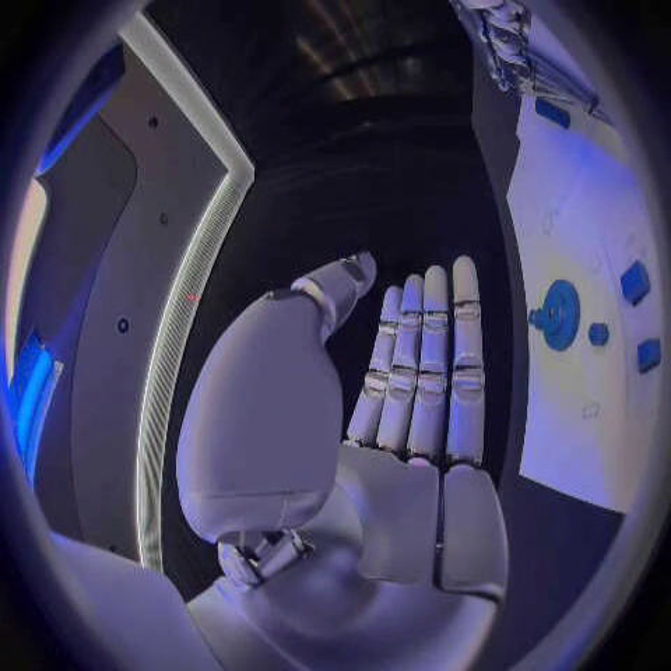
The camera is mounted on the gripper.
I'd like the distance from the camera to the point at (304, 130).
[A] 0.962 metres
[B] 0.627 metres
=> A
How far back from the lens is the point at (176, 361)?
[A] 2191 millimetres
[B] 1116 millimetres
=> B
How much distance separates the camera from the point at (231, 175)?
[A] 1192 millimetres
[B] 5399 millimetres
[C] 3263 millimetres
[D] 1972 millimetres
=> A
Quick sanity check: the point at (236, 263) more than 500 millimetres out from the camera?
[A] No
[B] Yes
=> B
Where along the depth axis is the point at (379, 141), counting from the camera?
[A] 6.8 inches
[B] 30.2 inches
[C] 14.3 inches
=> B
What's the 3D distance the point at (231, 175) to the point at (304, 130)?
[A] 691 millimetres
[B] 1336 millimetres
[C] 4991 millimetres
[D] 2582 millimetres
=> A
